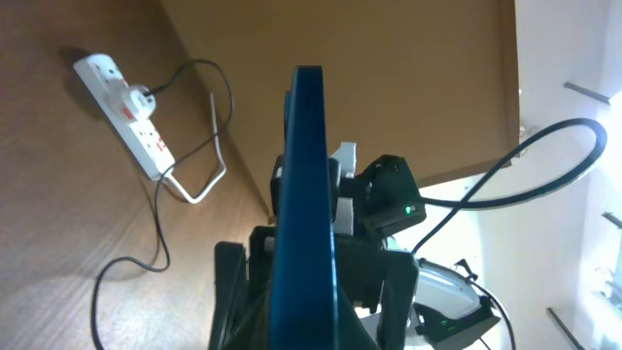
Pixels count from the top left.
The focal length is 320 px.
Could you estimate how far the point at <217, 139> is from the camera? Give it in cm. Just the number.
82.7
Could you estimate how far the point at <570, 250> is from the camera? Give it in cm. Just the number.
311.1
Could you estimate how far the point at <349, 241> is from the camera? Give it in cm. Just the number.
21.9
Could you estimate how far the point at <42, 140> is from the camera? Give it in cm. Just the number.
36.5
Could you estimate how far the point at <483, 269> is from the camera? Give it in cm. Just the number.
327.0
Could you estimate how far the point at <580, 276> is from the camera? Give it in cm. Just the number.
325.1
